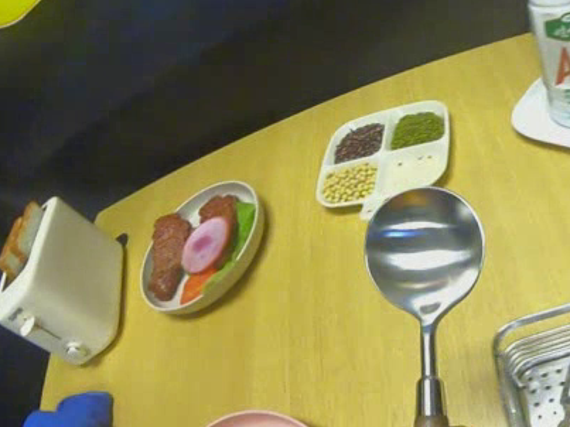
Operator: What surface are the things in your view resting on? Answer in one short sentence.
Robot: They are on a light yellowish wooden table.
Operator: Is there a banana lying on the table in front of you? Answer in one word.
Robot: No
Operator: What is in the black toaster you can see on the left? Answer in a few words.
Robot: The toaster is white; it holds bread.
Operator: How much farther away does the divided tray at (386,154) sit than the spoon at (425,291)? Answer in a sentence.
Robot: The gap is 38.0 cm.
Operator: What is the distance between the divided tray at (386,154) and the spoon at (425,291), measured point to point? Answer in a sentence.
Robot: It comes to 40.0 cm.
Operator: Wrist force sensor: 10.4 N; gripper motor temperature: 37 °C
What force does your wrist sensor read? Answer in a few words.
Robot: 10.4 N
